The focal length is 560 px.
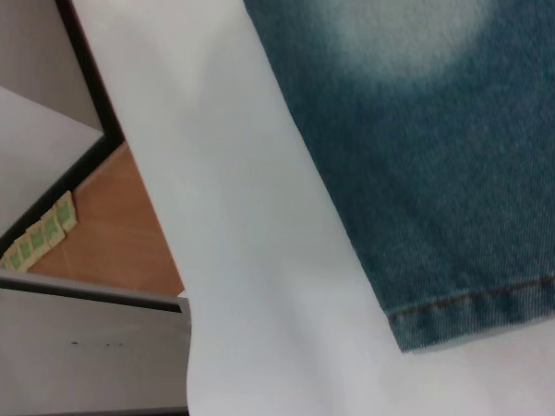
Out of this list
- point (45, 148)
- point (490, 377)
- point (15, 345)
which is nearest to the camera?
point (490, 377)

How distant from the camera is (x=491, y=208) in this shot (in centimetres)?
22.9

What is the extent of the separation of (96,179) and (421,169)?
142.2 cm

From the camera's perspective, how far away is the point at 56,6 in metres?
1.808

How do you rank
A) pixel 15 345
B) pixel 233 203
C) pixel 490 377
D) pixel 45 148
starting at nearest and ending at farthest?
pixel 490 377 < pixel 233 203 < pixel 15 345 < pixel 45 148

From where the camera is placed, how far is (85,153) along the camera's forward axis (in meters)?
1.544

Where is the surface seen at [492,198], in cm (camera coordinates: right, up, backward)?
(8.8, 0.4, -22.9)

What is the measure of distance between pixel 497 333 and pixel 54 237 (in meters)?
1.526

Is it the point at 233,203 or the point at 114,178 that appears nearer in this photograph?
the point at 233,203

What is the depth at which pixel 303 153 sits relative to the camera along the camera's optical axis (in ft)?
0.938

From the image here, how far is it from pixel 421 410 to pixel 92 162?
147.6 centimetres

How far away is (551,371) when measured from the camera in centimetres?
20.3

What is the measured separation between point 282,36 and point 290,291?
0.141 metres

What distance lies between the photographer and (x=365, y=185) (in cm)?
26.0

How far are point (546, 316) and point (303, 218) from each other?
0.116 m

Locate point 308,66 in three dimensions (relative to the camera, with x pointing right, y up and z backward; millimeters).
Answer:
(17, 74, -295)

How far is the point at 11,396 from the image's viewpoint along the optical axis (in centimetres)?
44.7

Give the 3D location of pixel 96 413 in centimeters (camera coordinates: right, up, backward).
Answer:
(-16.4, -18.7, -51.1)

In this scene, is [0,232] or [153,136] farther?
[0,232]

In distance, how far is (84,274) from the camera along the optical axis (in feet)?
4.855

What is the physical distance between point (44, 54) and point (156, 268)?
0.685 m

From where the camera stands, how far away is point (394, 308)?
0.234 m

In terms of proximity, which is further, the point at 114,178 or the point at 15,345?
the point at 114,178
